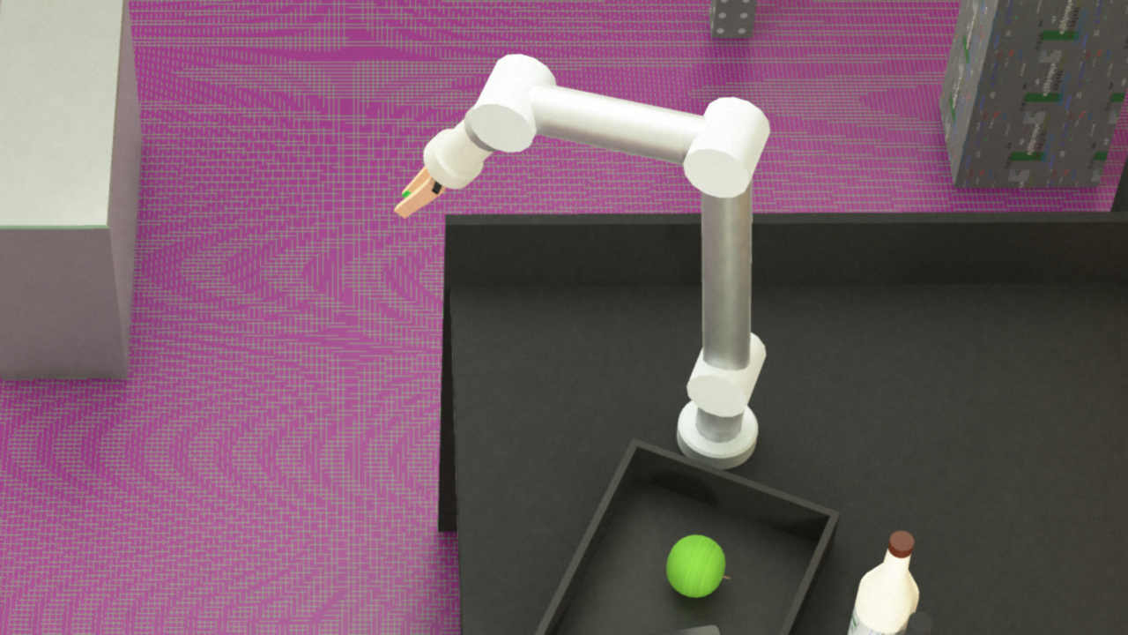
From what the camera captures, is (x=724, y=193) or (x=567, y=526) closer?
(x=724, y=193)

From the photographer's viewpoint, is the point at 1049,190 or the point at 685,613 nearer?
the point at 685,613

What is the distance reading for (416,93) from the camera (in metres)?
5.136

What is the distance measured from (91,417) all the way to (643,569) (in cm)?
127.7

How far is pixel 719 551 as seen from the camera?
3.678 meters

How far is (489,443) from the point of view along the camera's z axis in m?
3.861

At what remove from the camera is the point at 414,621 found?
14.469 ft

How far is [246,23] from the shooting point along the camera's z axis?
5.228 meters

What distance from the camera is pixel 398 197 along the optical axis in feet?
16.310

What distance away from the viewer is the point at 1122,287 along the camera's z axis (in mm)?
4098

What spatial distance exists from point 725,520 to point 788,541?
0.295ft

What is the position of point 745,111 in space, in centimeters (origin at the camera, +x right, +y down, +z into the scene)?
(22.3, -25.4, 342.2)

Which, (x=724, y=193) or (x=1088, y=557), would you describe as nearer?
(x=724, y=193)

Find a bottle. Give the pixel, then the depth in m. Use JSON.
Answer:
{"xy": [886, 593], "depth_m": 3.475}

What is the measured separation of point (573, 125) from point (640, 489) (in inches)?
23.63

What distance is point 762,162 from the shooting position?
5.069 meters

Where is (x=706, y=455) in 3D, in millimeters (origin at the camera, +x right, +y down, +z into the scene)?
(196, 190, 3827)

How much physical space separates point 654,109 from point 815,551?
65.3 cm
